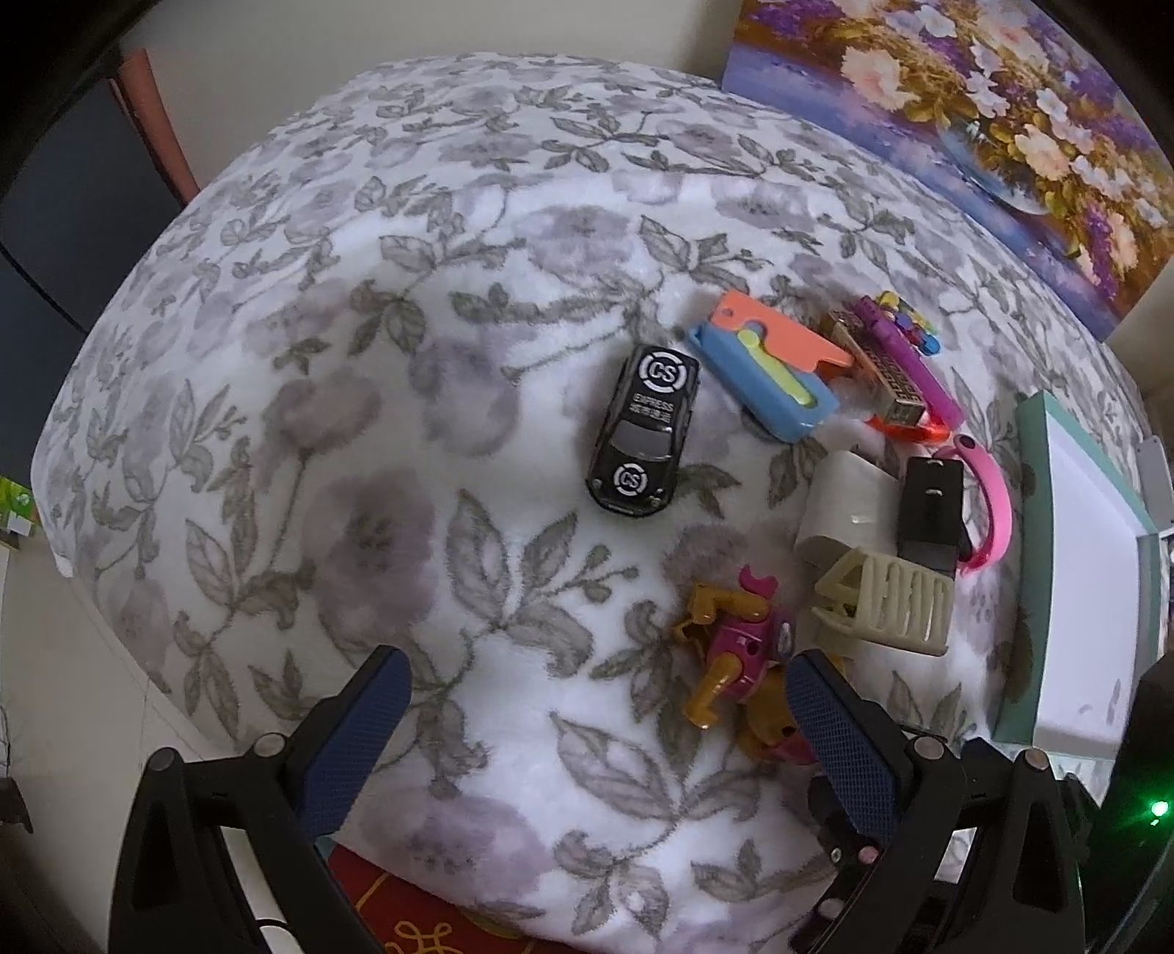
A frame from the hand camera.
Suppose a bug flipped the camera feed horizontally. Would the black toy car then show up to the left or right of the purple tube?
right

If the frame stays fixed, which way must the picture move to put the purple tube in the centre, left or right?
left

